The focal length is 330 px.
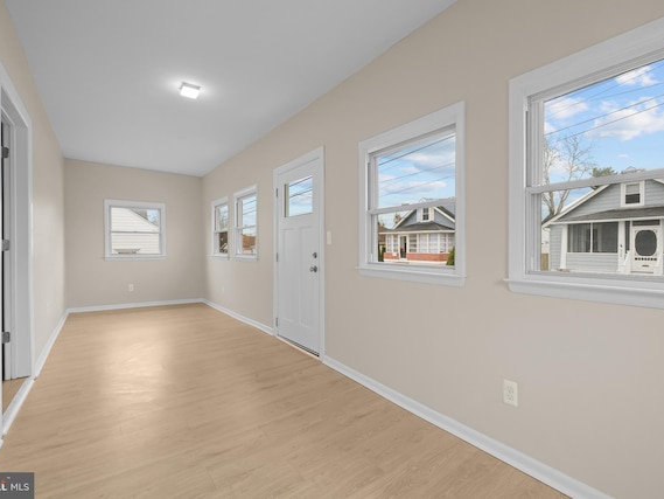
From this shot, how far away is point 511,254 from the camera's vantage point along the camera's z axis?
180cm

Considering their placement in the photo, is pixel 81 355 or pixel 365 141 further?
pixel 81 355

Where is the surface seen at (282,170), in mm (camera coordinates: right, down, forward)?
(-612, -983, 4026)

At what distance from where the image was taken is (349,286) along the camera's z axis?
2.99 metres

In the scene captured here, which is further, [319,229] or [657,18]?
[319,229]

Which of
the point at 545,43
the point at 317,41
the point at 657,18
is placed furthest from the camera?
the point at 317,41

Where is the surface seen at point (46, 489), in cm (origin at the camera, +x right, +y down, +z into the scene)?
(-137, 114, 153)

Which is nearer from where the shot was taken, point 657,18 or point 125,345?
point 657,18

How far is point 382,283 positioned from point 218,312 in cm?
405

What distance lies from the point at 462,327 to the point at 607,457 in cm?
84

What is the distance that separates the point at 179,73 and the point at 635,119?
10.6 ft

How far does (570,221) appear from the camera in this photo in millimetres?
1679

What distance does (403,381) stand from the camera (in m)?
2.44

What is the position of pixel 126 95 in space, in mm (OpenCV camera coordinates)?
(-2105, -1575, 3295)

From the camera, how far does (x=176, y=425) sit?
6.94 feet

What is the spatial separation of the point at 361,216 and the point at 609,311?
1.80 m

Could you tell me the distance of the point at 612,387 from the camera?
1.47m

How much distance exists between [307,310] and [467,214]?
2.13 m

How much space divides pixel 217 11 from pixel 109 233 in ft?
17.4

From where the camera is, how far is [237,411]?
231 cm

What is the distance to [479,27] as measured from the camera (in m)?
1.96

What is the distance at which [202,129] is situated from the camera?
425 cm

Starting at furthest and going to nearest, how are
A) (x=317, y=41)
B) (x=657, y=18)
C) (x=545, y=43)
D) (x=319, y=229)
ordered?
(x=319, y=229) > (x=317, y=41) > (x=545, y=43) > (x=657, y=18)
